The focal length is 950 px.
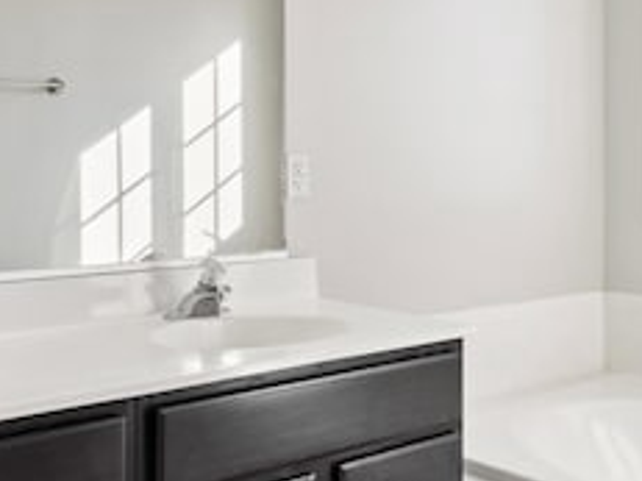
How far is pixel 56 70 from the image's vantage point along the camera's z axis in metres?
1.91

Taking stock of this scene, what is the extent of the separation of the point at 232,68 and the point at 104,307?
614 millimetres

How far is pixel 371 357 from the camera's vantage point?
5.96 feet

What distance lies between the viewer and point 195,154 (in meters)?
2.12

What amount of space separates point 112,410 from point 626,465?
1620 millimetres

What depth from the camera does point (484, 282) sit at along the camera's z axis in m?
2.74

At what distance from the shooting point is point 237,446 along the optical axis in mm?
1616

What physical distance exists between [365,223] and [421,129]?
12.4 inches

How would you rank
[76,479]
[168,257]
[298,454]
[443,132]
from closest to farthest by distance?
1. [76,479]
2. [298,454]
3. [168,257]
4. [443,132]

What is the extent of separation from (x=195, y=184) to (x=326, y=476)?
0.72m

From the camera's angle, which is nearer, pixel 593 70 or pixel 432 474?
pixel 432 474

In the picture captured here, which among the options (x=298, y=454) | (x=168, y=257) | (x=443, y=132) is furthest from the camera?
(x=443, y=132)

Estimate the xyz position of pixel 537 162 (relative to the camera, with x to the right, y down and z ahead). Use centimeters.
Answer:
(66, -24, 286)

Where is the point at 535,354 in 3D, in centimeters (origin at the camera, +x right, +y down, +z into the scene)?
(64, 34, 288)

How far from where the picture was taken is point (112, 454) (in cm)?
146

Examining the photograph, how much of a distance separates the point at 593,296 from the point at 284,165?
1.32 meters

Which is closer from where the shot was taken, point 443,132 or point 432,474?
point 432,474

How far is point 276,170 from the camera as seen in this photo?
224cm

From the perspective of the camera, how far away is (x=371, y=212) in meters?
2.44

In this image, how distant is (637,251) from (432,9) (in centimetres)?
109

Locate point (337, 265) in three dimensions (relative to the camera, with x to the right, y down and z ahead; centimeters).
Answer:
(4, 6, 238)

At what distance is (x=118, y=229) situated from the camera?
200 centimetres

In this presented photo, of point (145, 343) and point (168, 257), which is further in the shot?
point (168, 257)
